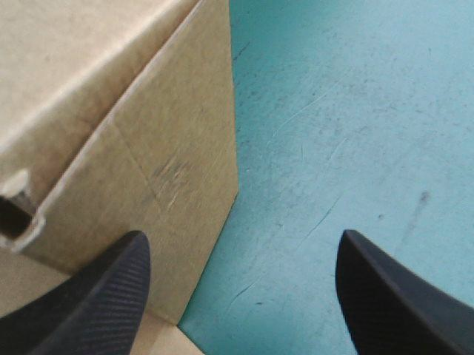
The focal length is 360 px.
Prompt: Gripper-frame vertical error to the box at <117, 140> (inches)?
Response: up 1.7 in

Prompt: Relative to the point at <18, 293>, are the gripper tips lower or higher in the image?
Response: higher

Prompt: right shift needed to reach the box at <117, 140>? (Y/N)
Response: N

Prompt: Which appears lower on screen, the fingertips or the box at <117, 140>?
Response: the fingertips

